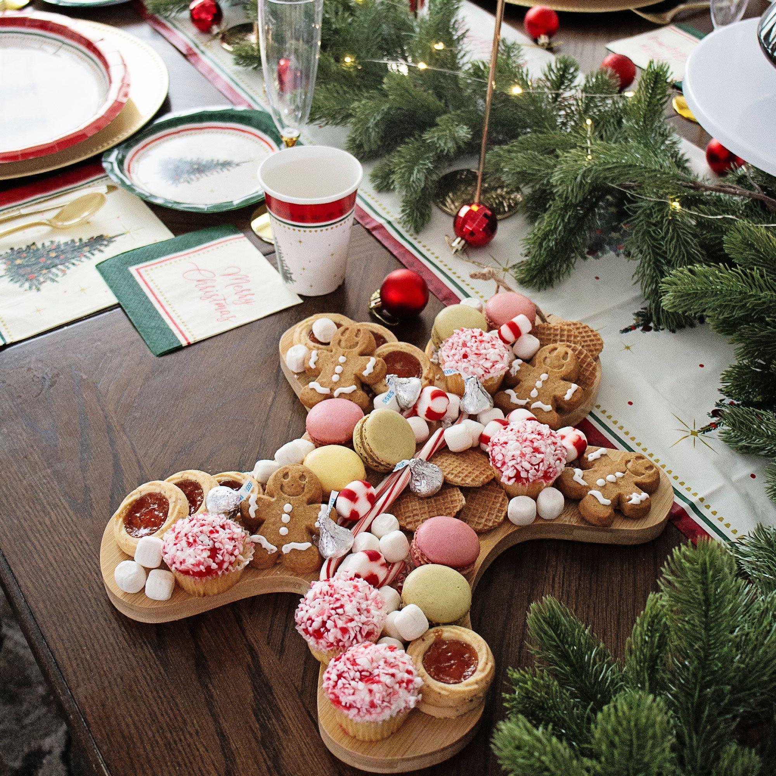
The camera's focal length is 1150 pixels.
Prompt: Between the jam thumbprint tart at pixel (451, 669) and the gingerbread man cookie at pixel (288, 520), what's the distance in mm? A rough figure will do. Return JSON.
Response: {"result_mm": 143}

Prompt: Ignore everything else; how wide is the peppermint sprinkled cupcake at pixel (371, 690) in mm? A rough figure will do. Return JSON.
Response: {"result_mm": 56}

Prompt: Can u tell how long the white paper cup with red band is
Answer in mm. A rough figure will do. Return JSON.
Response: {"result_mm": 117}

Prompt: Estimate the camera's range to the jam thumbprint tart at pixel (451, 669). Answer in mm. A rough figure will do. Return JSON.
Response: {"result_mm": 685}

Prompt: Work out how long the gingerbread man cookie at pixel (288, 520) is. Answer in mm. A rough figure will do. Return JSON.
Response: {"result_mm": 66}

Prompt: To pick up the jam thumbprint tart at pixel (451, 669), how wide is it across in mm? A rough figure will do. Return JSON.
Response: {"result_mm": 45}

